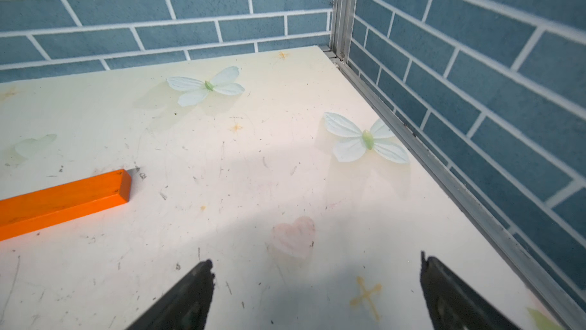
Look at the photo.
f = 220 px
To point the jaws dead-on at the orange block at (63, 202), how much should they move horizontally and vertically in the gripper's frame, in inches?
8.1 inches to the left; 1.2 inches down

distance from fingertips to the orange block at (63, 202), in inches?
8.7 inches

